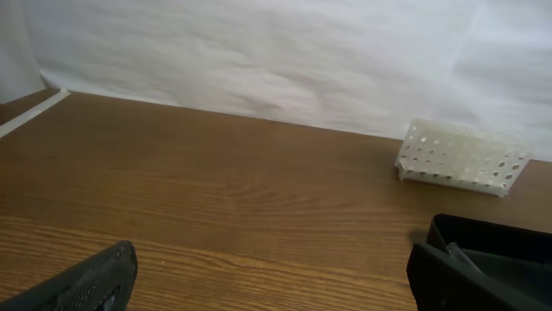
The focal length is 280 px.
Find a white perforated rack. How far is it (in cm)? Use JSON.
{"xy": [461, 155], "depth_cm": 44.5}
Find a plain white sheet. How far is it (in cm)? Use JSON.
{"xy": [258, 52], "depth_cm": 57.2}
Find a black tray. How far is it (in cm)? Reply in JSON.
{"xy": [499, 229], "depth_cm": 33.6}
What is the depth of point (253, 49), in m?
0.570
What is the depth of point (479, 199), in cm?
45.8
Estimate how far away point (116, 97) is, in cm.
65.6
